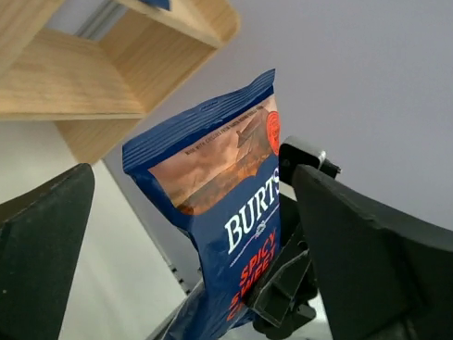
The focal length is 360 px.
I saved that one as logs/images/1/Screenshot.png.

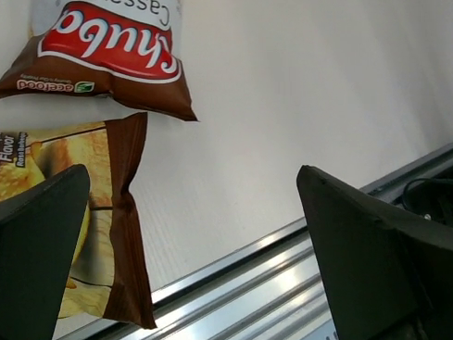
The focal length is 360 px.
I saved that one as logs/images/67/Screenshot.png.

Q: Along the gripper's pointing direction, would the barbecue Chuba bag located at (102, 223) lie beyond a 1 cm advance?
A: Yes.
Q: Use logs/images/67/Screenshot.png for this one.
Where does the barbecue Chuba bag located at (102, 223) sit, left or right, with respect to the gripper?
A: left
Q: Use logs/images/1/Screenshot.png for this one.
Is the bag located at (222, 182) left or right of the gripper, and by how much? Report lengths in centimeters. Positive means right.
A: 1.3
